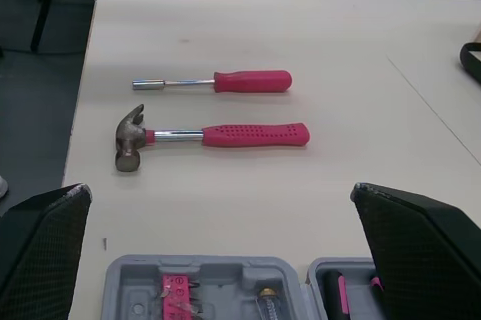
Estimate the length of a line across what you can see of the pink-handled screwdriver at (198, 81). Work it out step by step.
Physical span ≈ 17.1 cm
Opposite edges: (133, 81), (291, 81)
Span in pixels = 291 − 133 = 158 px
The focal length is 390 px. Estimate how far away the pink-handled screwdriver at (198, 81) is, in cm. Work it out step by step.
Distance = focal length × physical span ÷ span in pixels = 390 × 17.1 ÷ 158 = 42.2 cm
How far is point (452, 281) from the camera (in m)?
0.065
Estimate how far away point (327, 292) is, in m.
0.243
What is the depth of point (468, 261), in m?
0.062
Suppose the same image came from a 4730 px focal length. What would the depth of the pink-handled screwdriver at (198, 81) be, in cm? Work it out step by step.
Distance = focal length × physical span ÷ span in pixels = 4730 × 17.1 ÷ 158 = 511.9 cm
